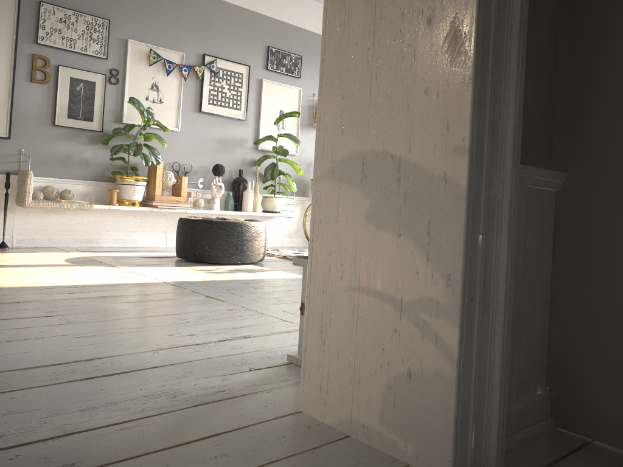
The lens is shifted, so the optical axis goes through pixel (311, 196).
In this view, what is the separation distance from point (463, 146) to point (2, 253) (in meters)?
4.00

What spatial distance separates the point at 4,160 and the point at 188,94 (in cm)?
182

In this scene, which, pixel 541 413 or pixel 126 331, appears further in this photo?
pixel 126 331

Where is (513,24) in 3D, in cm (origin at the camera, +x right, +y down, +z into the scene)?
(38, -33, 103)

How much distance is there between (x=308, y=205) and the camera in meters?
6.59

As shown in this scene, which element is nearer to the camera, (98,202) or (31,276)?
(31,276)

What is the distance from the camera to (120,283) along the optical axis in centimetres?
296

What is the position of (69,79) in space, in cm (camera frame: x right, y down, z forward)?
(-212, -103, 470)

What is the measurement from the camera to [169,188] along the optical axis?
5.35m

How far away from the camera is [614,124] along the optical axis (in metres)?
1.20

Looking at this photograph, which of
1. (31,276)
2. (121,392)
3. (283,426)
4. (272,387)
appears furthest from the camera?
(31,276)

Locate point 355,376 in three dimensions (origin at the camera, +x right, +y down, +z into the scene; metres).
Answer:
(0.09, 0.38, 1.14)

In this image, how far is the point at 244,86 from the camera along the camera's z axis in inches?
233

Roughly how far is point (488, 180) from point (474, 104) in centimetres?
14

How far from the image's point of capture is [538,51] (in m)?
1.22

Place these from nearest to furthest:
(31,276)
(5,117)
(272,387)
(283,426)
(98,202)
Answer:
1. (283,426)
2. (272,387)
3. (31,276)
4. (5,117)
5. (98,202)

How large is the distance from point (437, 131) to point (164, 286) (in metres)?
2.26

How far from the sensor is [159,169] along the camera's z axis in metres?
5.02

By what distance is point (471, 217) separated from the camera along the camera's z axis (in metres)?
0.97

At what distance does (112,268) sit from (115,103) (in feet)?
6.74

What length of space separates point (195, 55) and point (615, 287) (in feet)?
16.4

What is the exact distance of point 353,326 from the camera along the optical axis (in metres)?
1.15

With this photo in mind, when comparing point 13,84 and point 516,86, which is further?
point 13,84
